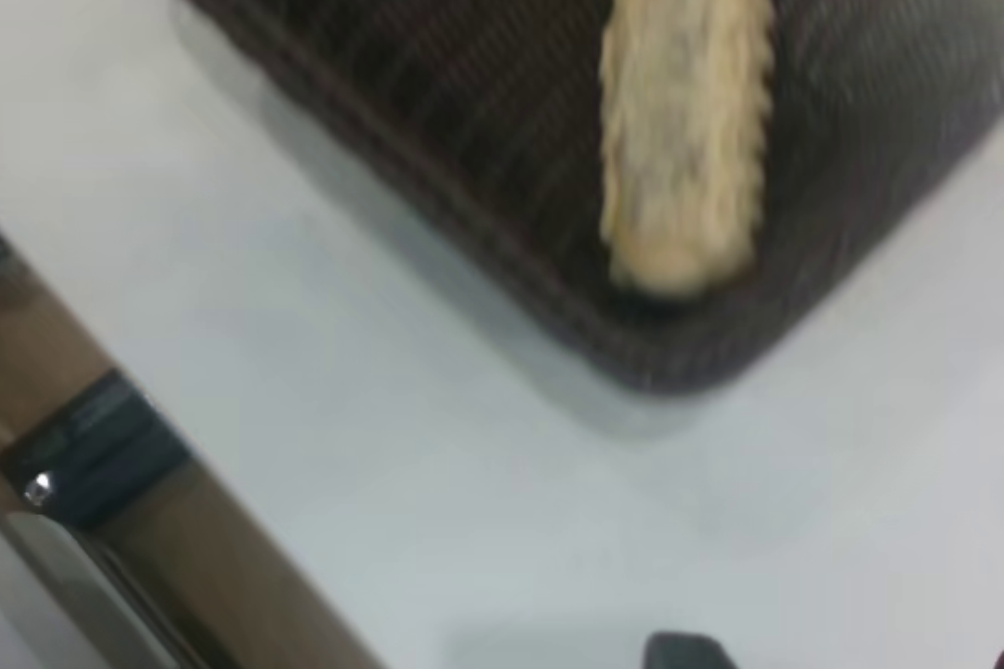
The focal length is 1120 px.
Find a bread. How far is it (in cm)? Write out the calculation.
Location: (686, 48)
Opposite edges: (604, 141), (764, 141)
Size in the image = 764 - 604 = 160 px
True size ≈ 5.9 cm
Depth = focal length * true size / size in the image = 1120 * 5.9 / 160 = 41.3 cm
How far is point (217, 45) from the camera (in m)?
0.49
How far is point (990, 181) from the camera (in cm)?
46.3
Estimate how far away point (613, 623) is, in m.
0.45
